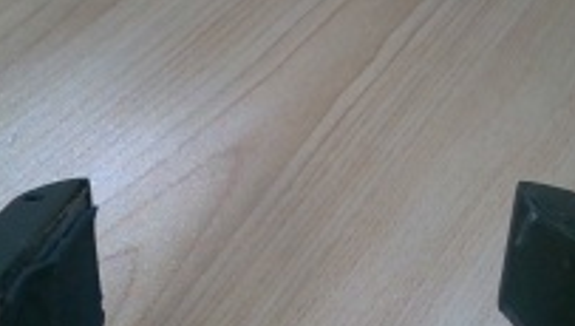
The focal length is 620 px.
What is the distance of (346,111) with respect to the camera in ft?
0.606

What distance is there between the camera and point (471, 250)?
0.577ft

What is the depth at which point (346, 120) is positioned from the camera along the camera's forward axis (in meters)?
0.183

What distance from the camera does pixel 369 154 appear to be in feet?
0.591

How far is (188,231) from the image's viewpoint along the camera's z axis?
0.153 metres

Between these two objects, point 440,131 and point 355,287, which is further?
point 440,131

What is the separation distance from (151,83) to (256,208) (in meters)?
0.045

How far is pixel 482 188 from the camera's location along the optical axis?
0.187 m

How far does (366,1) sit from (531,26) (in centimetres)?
6.3

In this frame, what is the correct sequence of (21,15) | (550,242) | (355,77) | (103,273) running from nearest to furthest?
1. (550,242)
2. (103,273)
3. (21,15)
4. (355,77)

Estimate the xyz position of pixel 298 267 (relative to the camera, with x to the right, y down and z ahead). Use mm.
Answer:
(3, 27, 158)

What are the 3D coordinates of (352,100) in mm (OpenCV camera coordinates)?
(19, -18, 187)

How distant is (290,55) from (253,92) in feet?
0.061

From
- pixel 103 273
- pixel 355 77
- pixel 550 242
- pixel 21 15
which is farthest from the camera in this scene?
pixel 355 77

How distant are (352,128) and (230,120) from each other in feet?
0.119

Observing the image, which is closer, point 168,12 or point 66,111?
point 66,111

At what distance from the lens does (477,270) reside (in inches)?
6.84

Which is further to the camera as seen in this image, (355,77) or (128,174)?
(355,77)

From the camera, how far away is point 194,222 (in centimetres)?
15.5

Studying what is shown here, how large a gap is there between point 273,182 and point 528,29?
117 mm

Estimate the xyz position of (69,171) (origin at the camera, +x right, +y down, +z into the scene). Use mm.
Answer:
(-54, 2, 151)

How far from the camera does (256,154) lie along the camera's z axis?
0.169 metres

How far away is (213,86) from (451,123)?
0.075 metres
